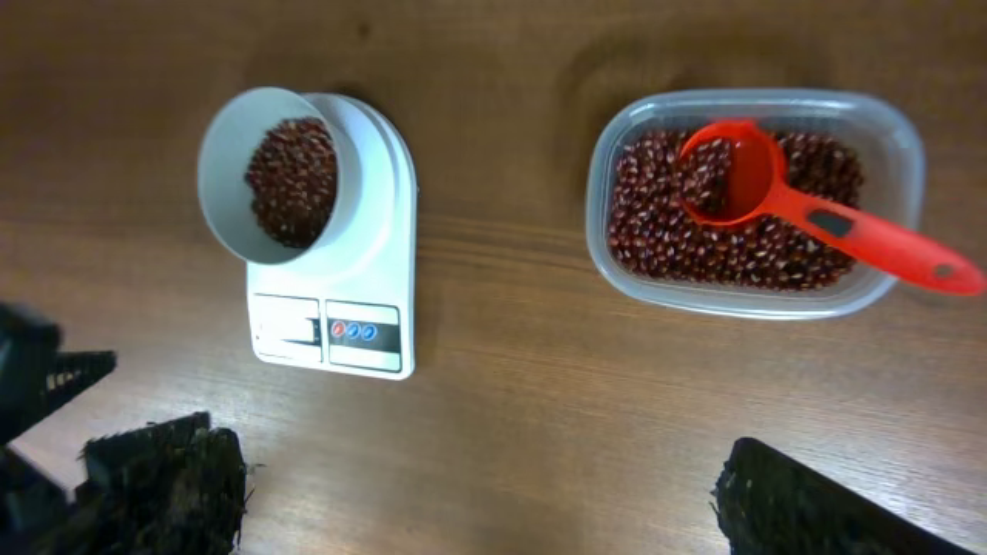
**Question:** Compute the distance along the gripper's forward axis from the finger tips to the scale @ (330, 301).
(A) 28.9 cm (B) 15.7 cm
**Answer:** (A) 28.9 cm

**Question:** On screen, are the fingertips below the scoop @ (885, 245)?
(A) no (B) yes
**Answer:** (B) yes

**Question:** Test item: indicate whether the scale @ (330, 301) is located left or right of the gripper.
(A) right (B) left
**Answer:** (B) left

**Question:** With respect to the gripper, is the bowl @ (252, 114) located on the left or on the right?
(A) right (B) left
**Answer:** (B) left

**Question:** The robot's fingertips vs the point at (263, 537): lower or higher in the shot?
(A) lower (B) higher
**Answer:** (B) higher

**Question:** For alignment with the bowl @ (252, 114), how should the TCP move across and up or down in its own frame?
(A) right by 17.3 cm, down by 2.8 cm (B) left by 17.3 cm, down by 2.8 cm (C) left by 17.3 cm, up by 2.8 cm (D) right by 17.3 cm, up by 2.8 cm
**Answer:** (C) left by 17.3 cm, up by 2.8 cm

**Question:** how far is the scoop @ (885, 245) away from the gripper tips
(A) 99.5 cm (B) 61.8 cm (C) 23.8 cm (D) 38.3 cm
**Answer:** (C) 23.8 cm

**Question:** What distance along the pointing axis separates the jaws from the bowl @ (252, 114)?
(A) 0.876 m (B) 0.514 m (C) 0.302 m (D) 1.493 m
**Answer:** (C) 0.302 m

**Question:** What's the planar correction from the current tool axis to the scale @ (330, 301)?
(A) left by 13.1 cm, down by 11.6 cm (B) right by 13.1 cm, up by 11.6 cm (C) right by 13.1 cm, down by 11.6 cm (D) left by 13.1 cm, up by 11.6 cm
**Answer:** (A) left by 13.1 cm, down by 11.6 cm

